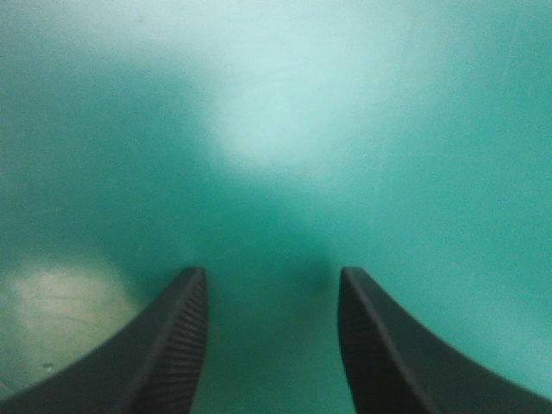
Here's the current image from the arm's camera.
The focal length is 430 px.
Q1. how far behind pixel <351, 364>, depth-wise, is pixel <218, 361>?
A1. 2.6cm.

